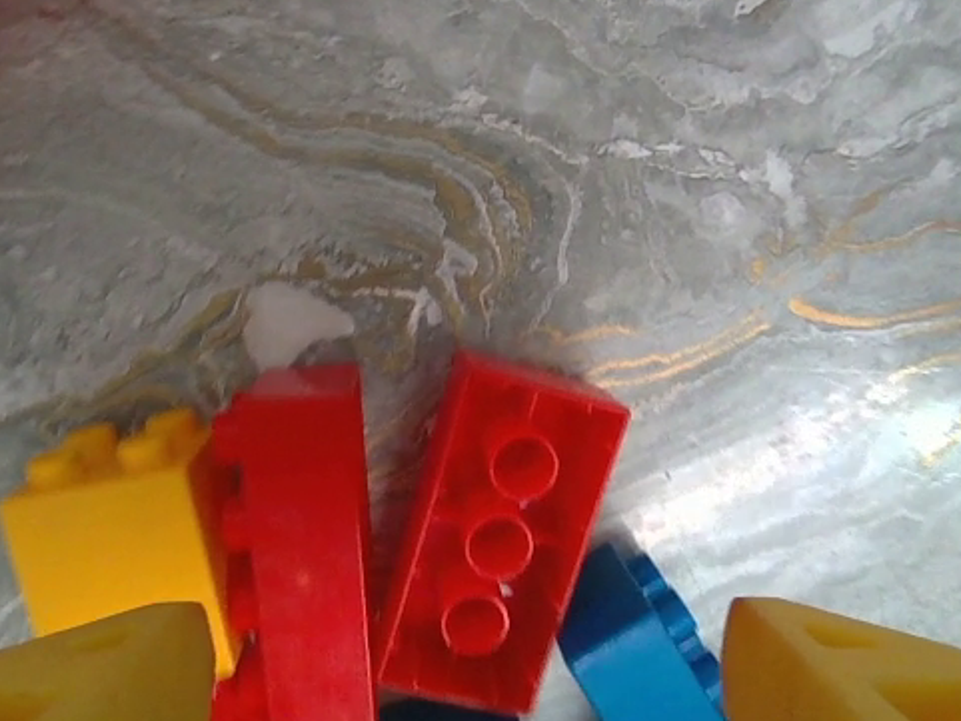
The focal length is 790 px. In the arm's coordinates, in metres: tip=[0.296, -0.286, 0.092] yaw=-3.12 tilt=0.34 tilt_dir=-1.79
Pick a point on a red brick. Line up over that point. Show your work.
Red brick: pixel (504, 552)
Where the gripper would land: (440, 505)
Error right in the image ~ 0.012 m
Error up in the image ~ -0.009 m
Image right, in the arm's axes = (cos(yaw), sin(yaw)) = (cos(-3.12), sin(-3.12)) = (-1.000, -0.022)
Image up, in the arm's axes = (-sin(yaw), cos(yaw)) = (0.022, -1.000)
Move = error right * image right + error up * image up = 0.012 * (-1.000, -0.022) + (-0.009) * (0.022, -1.000) = (-0.012, 0.009) m
Target = tip + move = (0.296, -0.286) + (-0.012, 0.009) = (0.284, -0.277) m
Length of the move = sqrt((-0.012)**2 + 0.009**2) = 0.015 m
Lined up before the move (within 0.02 m)? 0.015 < 0.02, so yes
